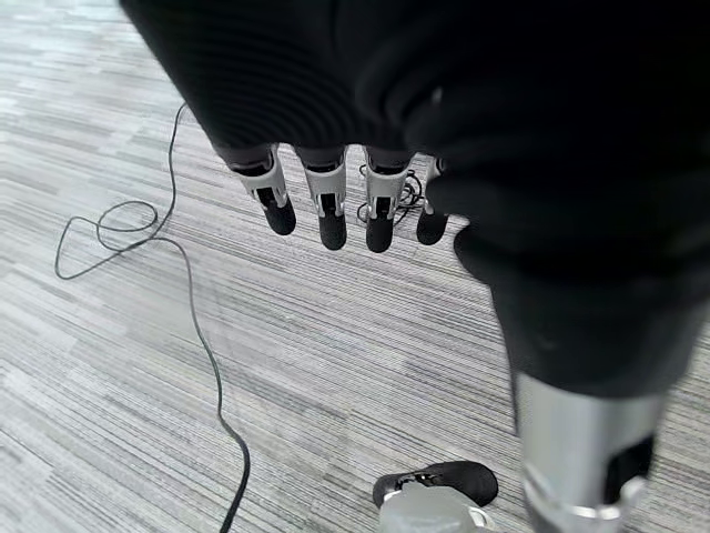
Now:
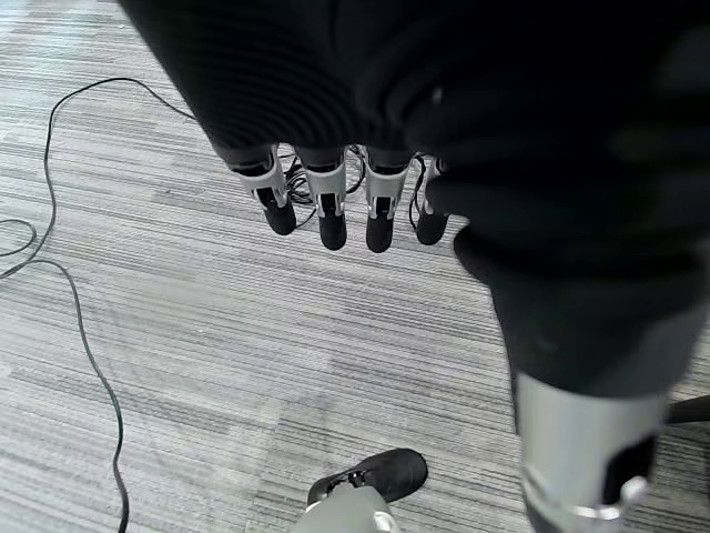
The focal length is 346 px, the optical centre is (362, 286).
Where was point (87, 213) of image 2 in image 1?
[200, 202]
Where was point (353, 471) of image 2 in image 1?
[421, 473]
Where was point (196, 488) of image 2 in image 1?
[272, 460]
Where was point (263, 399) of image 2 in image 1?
[337, 388]
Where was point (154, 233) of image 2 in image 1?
[256, 226]
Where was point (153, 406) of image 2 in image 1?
[241, 379]
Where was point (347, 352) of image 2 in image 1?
[422, 357]
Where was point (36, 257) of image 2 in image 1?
[156, 235]
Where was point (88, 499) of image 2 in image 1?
[178, 453]
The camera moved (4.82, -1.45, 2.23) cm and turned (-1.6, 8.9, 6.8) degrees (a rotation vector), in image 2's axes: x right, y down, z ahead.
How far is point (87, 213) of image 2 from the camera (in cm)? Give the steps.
Match in image 1: (200, 202)
Lens distortion: small
Corrected for the turn = (200, 202) rotated by (1.6, -8.9, -6.8) degrees = (117, 208)
Disparity in x = 117 - 87 = 30 px
Pixels from centre = 117 - 362 = -245 px
Depth = (focal length * move right - pixels from centre * move ahead) / disparity = (346 * 4.82 - (-245) * 2.23) / 30 = (1667.72 - (-546.35)) / 30 = 2214.07 / 30 = 73.8 cm
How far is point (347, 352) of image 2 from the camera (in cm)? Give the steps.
Match in image 1: (422, 357)
Lens distortion: small
Corrected for the turn = (422, 357) rotated by (1.6, -8.9, -6.8) degrees = (375, 342)
Disparity in x = 375 - 347 = 28 px
Pixels from centre = 375 - 362 = 13 px
Depth = (focal length * move right - pixels from centre * move ahead) / disparity = (346 * 4.82 - 13 * 2.23) / 28 = (1667.72 - 28.99) / 28 = 1638.73 / 28 = 58.5 cm
